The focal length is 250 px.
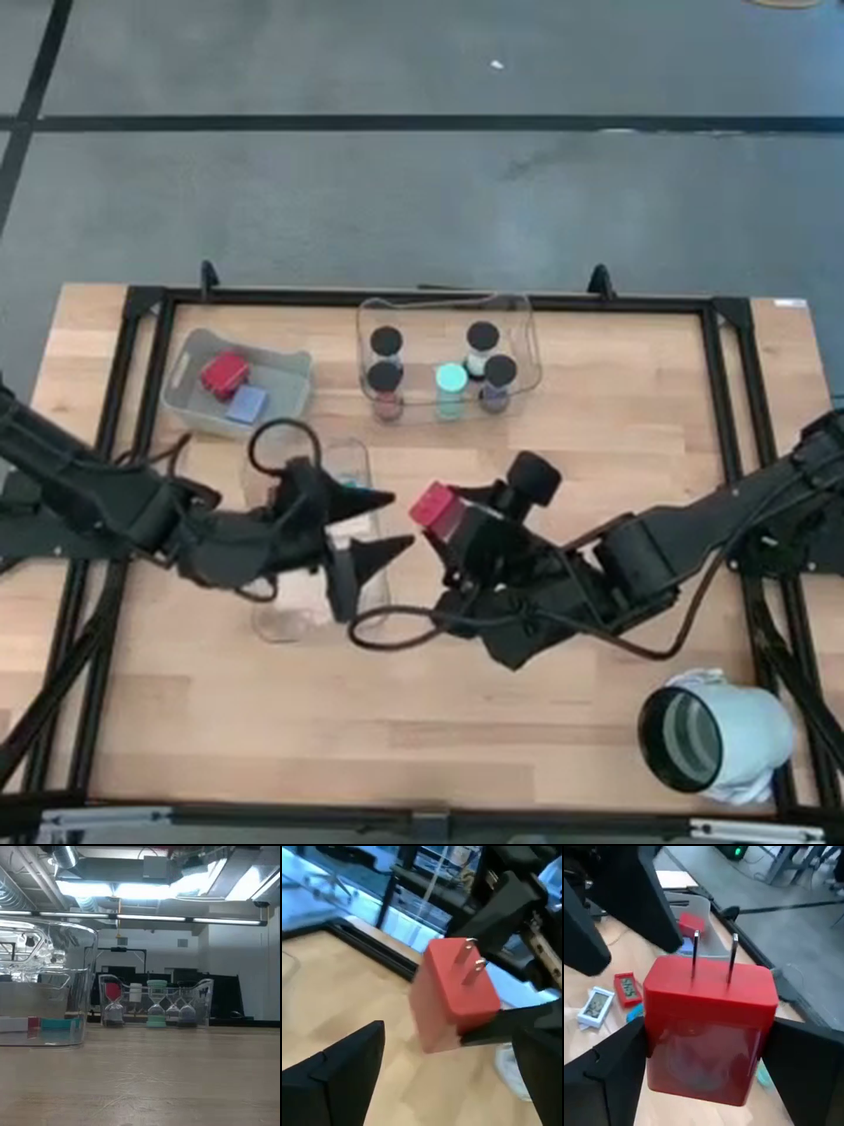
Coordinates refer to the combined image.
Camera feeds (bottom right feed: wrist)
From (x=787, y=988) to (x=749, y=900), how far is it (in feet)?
8.47

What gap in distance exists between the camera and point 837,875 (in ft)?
12.65

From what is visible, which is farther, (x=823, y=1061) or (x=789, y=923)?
(x=789, y=923)

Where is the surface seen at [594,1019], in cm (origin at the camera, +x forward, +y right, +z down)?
(36.8, -16.5, 5.0)

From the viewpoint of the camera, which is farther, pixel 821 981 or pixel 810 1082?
pixel 821 981

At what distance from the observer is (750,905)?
2.77 meters

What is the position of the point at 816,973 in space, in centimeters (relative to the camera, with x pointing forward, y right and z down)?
(236.4, 100.3, -11.7)

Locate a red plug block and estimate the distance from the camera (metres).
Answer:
(709, 1026), 0.089 metres

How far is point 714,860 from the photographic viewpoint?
3.24m

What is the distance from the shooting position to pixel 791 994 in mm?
439

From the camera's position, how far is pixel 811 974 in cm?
232.0

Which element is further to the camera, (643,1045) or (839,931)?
(839,931)

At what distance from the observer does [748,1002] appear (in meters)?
0.08

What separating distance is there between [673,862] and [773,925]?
1.31 metres

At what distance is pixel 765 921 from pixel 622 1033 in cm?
274.7

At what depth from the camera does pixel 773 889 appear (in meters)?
3.26

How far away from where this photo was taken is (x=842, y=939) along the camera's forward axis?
2985 millimetres

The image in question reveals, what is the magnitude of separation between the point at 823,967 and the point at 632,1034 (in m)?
2.65
